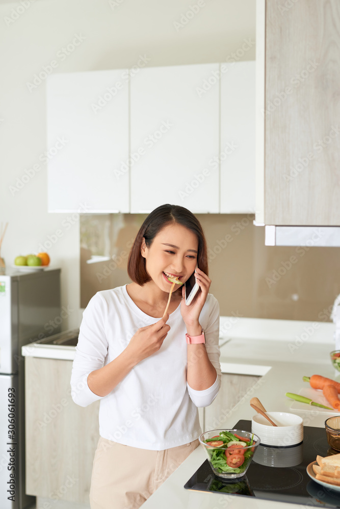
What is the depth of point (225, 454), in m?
1.09
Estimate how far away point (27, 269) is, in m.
3.00
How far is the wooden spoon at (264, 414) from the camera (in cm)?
136.4
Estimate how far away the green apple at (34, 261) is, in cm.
298.6
